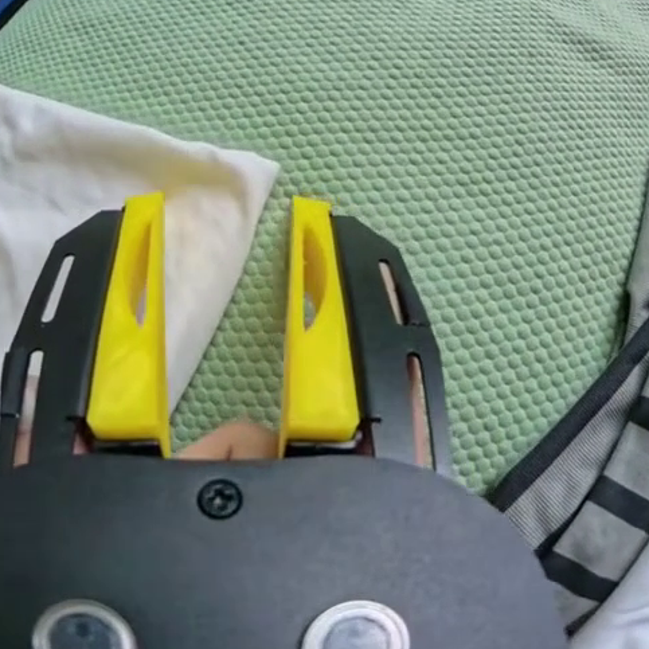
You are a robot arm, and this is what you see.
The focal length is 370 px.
Q: From the camera's viewpoint, is the surface at 313,513 closer in than the surface at 535,7?
(1) No
(2) Yes
A: 2
Q: What's the 3D distance the surface at 257,323 to the surface at 479,20?
(1) 155.8 cm
(2) 80.7 cm
(3) 21.7 cm
(4) 41.8 cm
A: 3
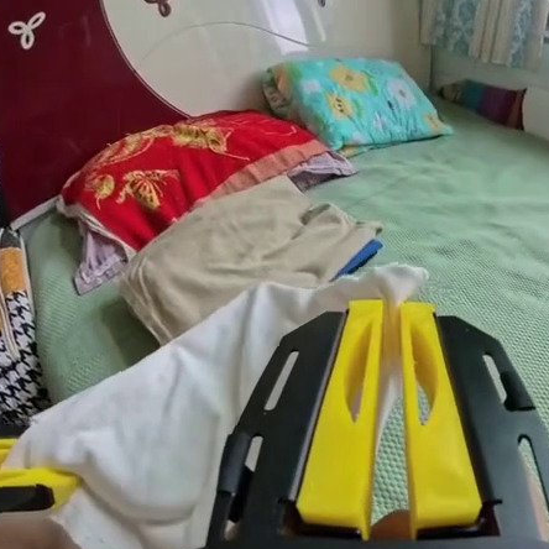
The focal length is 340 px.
Q: From the camera's viewpoint, is the surface at 395,58 closer in than the surface at 93,285?
(1) Yes
(2) No
A: 2
Q: What's the 3D distance the surface at 339,27 to the surface at 445,176?
(1) 231.9 cm
(2) 124.5 cm
(3) 35.9 cm
(4) 66.9 cm
A: 4
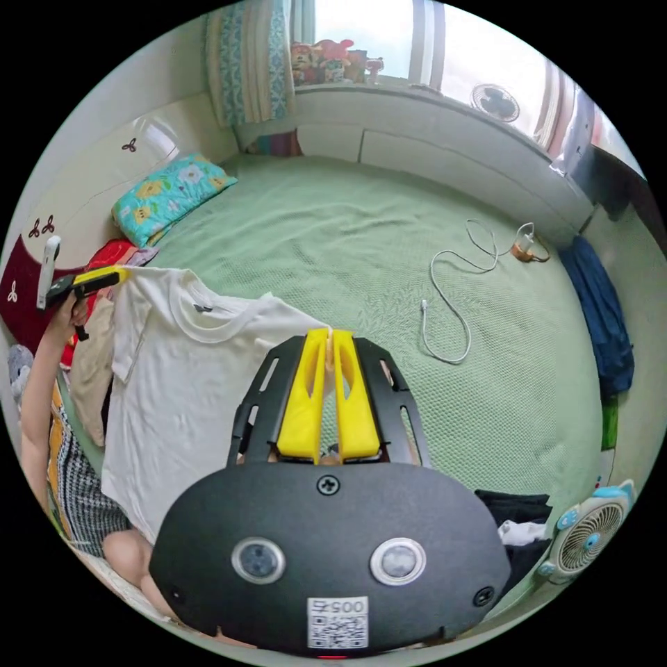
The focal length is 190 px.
Q: From the camera's viewpoint, is the surface at 187,263 closer in than the surface at 432,315?
(1) No
(2) Yes
A: 1
Q: What's the 3D distance the surface at 478,239 to the surface at 430,178?
(1) 16.1 cm
(2) 49.1 cm
(3) 9.2 cm
(4) 28.1 cm
A: 2
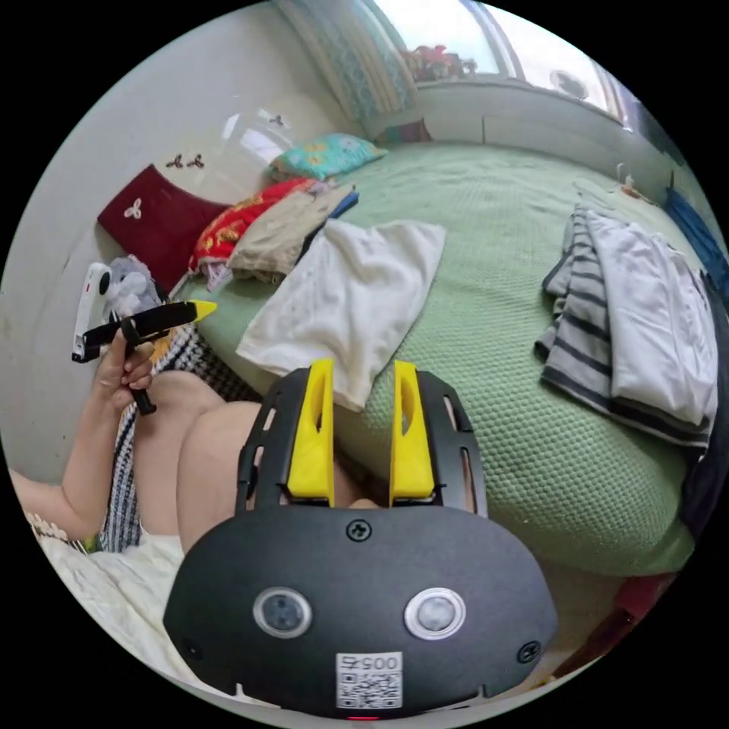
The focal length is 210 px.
Q: From the camera's viewpoint, is the surface at 396,200 closer in than the surface at 354,348?
(1) No
(2) Yes
A: 1
Q: What's the 3D distance the surface at 478,346 to the surface at 362,219?
(1) 25.2 cm
(2) 37.1 cm
A: 2
